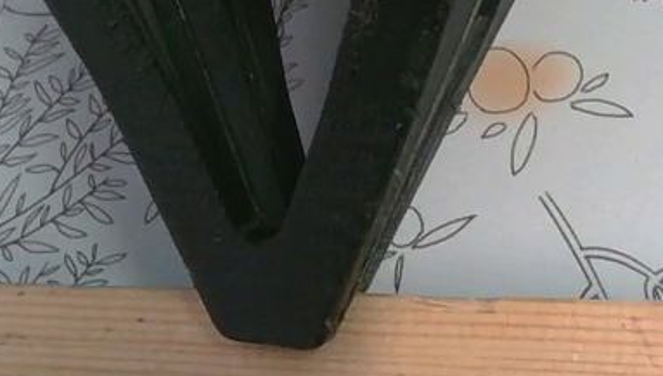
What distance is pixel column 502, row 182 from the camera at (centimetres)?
12.0 cm

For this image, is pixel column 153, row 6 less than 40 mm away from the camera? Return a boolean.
False

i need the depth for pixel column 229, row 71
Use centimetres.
10.7 cm

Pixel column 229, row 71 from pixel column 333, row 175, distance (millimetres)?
30 mm

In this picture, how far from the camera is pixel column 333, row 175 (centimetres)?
8.5 cm

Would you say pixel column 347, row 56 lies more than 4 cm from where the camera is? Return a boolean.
True

